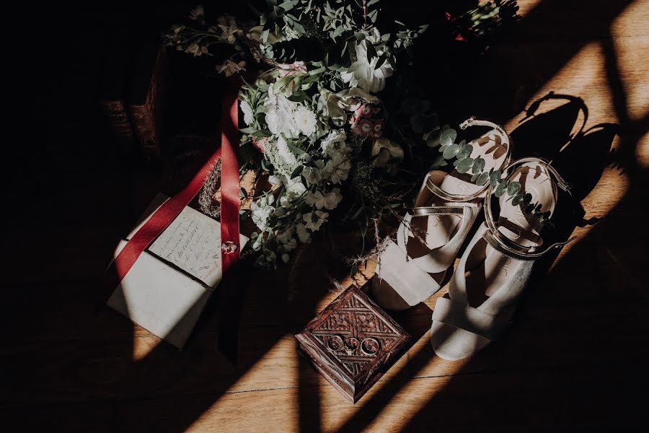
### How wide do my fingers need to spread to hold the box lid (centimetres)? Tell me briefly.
Best guess: 10.0 centimetres.

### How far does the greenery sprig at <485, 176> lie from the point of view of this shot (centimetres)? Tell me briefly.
Approximately 78.1 centimetres.

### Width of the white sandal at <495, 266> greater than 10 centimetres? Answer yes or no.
no

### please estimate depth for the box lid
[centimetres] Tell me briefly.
79.2 centimetres or so.

